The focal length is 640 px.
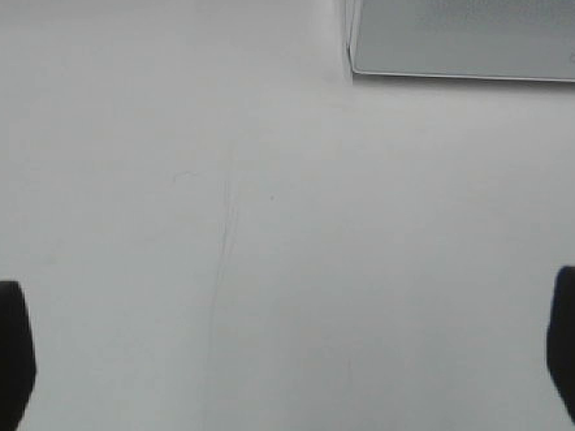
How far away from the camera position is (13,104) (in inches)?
19.93

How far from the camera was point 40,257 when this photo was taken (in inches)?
16.55

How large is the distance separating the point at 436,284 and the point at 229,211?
146 mm

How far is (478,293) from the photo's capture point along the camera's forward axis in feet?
1.338

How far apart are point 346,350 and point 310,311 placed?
3.3 cm

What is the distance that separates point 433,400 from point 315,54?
1.014ft

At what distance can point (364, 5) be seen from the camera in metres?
0.459

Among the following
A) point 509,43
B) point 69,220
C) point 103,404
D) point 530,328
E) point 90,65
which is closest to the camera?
point 103,404

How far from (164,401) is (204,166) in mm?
173

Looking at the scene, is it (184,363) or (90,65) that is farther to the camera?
(90,65)

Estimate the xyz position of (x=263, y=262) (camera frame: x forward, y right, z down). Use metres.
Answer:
(0.420, -0.016, 0.030)

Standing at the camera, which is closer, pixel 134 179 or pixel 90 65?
pixel 134 179

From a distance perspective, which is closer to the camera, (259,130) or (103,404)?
(103,404)

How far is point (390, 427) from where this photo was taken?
35.7cm

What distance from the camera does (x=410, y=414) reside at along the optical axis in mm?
361

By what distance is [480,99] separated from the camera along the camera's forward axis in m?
0.515

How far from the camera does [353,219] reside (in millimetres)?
441

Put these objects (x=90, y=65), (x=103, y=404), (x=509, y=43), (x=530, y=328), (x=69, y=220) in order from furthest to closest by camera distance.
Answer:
1. (x=90, y=65)
2. (x=509, y=43)
3. (x=69, y=220)
4. (x=530, y=328)
5. (x=103, y=404)

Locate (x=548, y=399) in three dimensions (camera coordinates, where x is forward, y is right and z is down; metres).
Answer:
(0.367, 0.145, 0.101)

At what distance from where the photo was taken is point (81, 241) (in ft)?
1.405

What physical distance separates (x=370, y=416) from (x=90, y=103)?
31.9cm

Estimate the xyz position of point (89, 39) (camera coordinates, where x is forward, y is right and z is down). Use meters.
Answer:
(0.558, -0.174, -0.154)

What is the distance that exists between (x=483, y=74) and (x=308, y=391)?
293 mm
